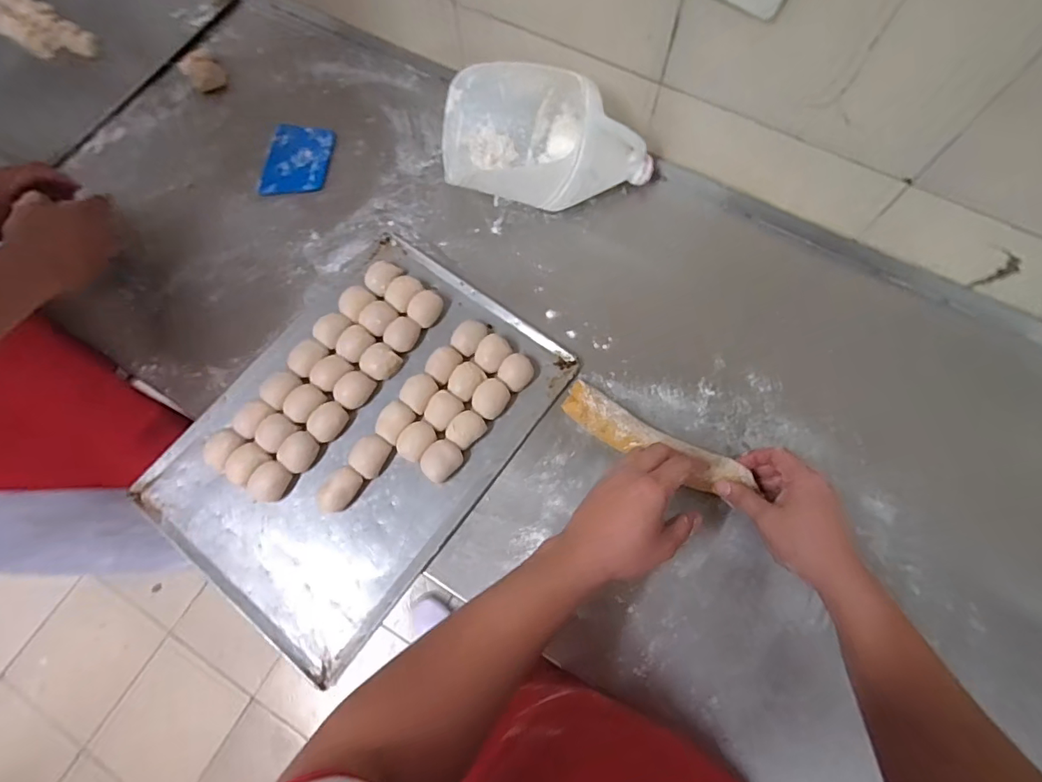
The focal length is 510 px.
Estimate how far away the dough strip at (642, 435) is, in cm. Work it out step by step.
Endpoints: (568, 392), (757, 490)
Actual size ≈ 23.8 cm
Size in the image = √((757 - 568)² + (490 - 392)²) = 213 px
Depth = focal length × actual size / size in the image = 510 × 23.8 / 213 = 57.0 cm
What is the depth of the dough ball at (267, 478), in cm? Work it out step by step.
Endpoints: (284, 467), (254, 499)
Actual size ≈ 5.1 cm
Size in the image = √((284 - 254)² + (499 - 467)²) = 44 px
Depth = focal length × actual size / size in the image = 510 × 5.1 / 44 = 59.1 cm
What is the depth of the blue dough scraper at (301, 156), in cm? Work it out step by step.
Endpoints: (258, 194), (334, 132)
Actual size ≈ 14.4 cm
Size in the image = √((334 - 258)² + (194 - 132)²) = 98 px
Depth = focal length × actual size / size in the image = 510 × 14.4 / 98 = 74.9 cm
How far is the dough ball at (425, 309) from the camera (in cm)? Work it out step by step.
Endpoints: (438, 293), (414, 321)
Actual size ≈ 4.6 cm
Size in the image = √((438 - 414)² + (321 - 293)²) = 37 px
Depth = focal length × actual size / size in the image = 510 × 4.6 / 37 = 63.4 cm
